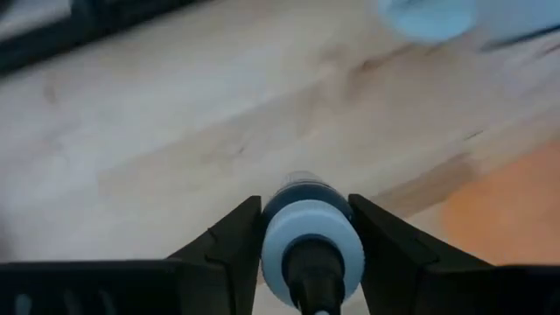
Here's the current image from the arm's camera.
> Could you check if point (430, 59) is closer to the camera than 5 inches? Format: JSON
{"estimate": false}
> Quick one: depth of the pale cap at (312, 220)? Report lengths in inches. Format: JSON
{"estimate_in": 3.0}
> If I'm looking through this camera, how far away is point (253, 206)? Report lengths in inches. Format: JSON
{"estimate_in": 3.7}
